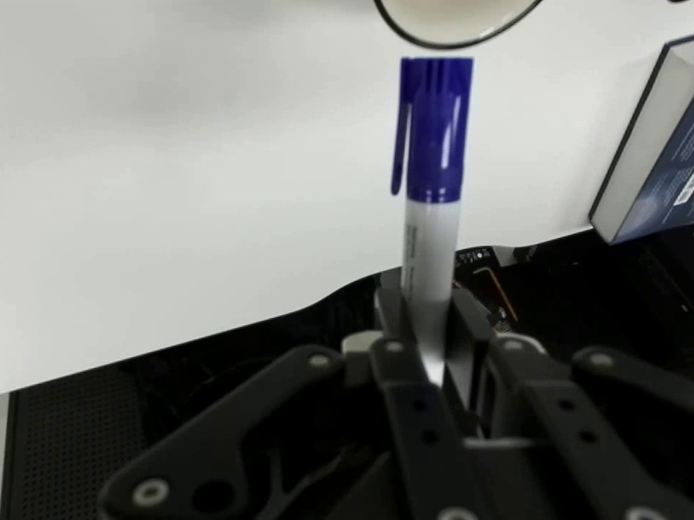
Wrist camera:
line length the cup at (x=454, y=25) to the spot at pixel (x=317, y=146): 6in
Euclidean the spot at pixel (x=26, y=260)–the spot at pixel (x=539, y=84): 16in
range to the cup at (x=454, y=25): 10in
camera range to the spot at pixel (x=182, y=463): 3in
